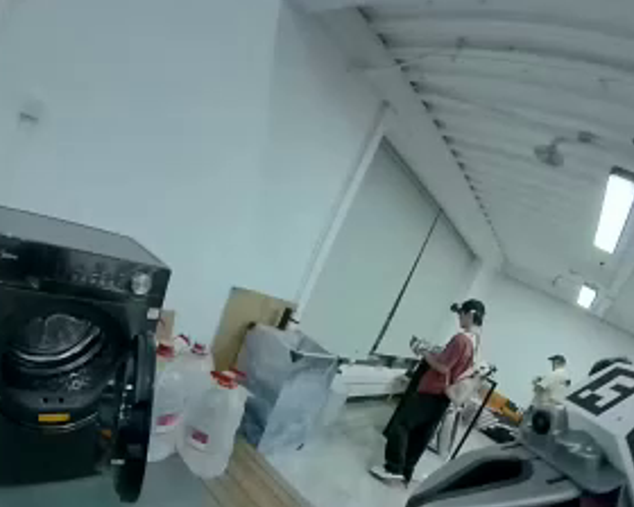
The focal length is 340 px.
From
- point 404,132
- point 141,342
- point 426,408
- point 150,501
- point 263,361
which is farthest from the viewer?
point 404,132

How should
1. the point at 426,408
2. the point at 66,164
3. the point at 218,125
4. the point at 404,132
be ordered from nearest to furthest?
the point at 66,164 < the point at 218,125 < the point at 426,408 < the point at 404,132

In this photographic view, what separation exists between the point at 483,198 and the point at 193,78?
10.468ft

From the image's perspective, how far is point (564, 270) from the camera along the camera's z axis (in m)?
4.07

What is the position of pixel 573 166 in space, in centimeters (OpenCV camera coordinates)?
(184.6, -76.4, 224.3)

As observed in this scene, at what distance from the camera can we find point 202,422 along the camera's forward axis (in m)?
1.37

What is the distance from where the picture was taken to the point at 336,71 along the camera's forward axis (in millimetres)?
2254

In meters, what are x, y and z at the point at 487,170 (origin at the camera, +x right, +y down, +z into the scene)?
(1.591, -0.858, 3.161)

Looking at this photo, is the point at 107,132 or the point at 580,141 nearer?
the point at 107,132

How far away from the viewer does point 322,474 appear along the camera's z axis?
2024 mm

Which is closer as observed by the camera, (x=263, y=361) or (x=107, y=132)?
(x=107, y=132)

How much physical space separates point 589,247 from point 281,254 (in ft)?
10.50

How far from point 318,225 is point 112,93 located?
152.3 centimetres

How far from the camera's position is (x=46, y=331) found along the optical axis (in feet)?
3.47

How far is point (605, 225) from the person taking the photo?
201.1 centimetres

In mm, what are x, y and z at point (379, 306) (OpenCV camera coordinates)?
(680, 565, 3694)

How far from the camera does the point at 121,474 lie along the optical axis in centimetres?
62.9

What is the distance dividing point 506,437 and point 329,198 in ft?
13.00

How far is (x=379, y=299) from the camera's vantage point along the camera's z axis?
3.64 metres

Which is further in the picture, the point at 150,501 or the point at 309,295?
the point at 309,295

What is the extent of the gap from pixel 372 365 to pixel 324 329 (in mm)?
1228

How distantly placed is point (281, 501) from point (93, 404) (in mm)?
1134

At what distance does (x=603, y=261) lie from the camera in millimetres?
3144
